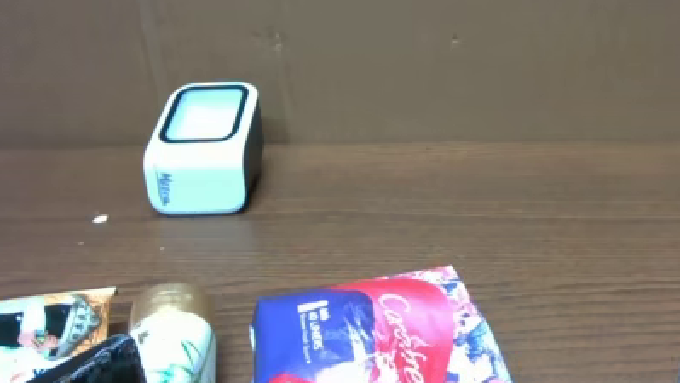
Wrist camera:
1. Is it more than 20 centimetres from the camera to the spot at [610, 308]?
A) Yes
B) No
A)
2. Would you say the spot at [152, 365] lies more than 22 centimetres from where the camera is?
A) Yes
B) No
A)
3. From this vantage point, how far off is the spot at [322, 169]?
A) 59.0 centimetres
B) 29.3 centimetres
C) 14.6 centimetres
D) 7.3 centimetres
A)
